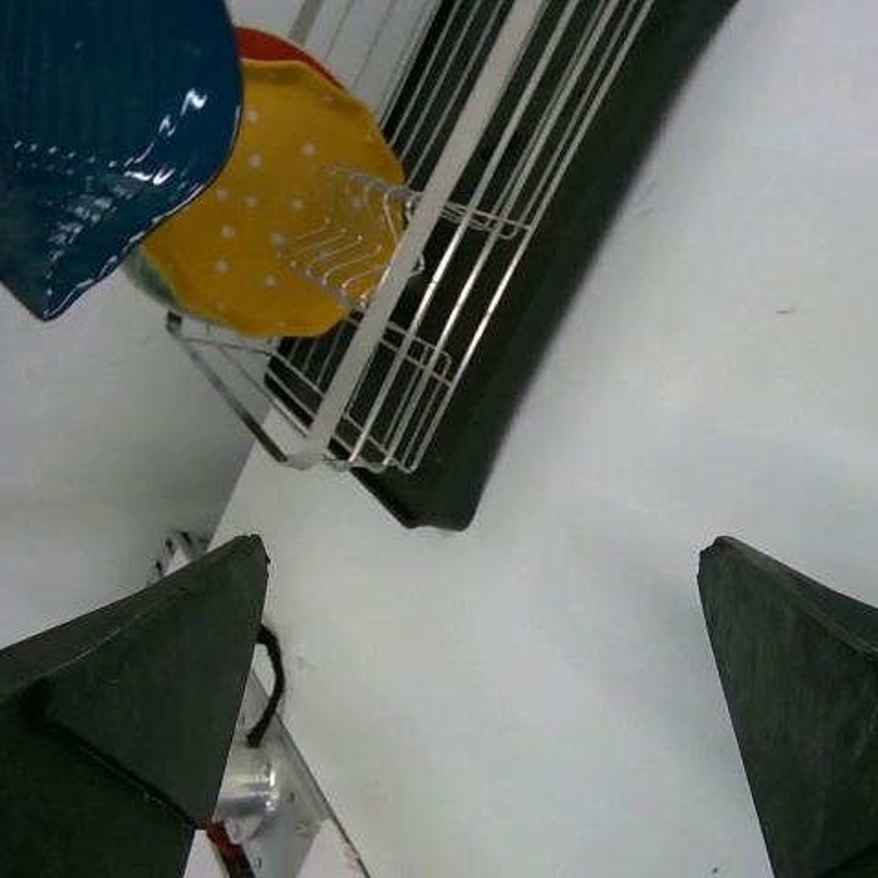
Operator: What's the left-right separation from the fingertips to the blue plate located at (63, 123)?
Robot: Maybe 8.0 in to the left.
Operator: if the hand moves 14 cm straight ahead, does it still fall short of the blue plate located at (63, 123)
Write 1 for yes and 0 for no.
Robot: 1
